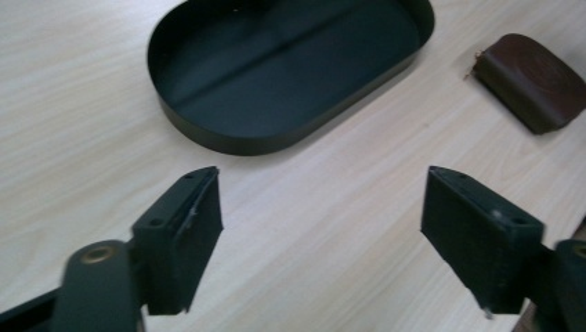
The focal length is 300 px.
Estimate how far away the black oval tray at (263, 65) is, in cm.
25.8
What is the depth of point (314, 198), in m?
0.231
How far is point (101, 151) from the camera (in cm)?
21.9
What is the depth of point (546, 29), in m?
0.385
